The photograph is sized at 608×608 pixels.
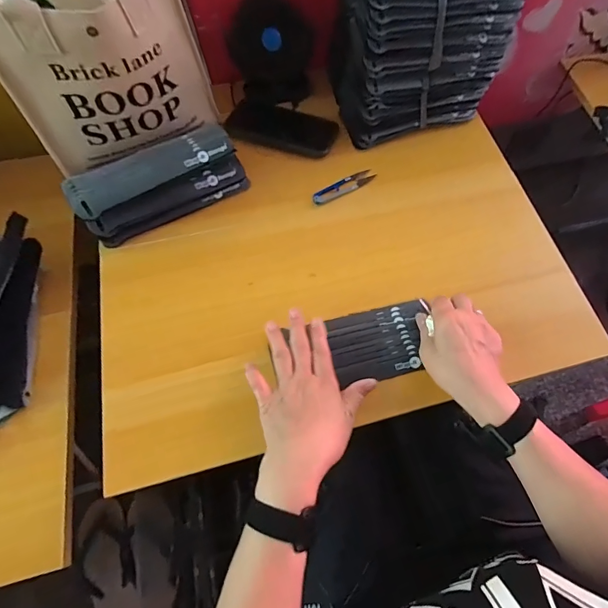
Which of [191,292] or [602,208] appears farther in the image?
[602,208]

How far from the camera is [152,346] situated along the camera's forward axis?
1.762ft

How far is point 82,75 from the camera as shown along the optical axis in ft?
1.52

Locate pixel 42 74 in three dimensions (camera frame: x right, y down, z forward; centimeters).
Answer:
(-26.9, -24.2, 45.6)

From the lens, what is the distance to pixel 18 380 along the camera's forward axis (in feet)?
1.67

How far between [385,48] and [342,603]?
24.54 inches

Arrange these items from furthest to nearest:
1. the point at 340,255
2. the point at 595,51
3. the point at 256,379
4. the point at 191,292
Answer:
the point at 595,51 > the point at 340,255 > the point at 191,292 > the point at 256,379

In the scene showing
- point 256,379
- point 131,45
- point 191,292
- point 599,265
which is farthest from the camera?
point 599,265

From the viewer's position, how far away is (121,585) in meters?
0.85

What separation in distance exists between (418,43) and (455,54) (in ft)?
0.21

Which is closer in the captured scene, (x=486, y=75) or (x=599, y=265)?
(x=486, y=75)

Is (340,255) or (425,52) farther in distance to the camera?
(340,255)

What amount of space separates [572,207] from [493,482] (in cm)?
115.9

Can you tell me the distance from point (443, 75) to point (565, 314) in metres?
0.37

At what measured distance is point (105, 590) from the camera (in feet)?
2.78

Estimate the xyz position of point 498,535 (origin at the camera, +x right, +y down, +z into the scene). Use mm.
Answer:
(214, 253, 403)

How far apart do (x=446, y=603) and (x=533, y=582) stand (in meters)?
0.06

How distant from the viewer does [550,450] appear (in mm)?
335

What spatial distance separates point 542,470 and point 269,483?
247 mm

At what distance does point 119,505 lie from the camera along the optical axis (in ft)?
2.99

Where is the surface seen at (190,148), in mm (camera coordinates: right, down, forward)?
(-137, -197, 523)

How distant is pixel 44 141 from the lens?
20.74 inches

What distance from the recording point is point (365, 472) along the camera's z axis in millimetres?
449
